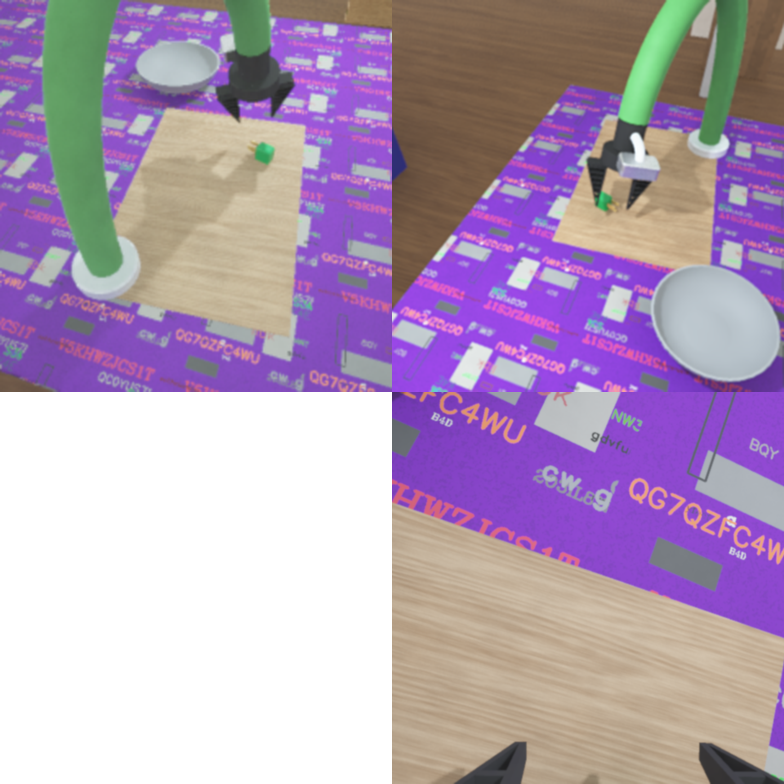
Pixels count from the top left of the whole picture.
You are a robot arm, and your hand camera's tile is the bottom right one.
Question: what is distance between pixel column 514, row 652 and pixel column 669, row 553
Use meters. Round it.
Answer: I get 0.09 m.

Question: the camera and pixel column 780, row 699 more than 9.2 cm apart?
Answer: yes

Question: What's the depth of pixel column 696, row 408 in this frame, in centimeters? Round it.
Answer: 19 cm from the camera.

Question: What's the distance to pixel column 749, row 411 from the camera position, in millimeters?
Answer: Looks like 192 mm.

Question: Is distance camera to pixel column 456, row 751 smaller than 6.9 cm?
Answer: no

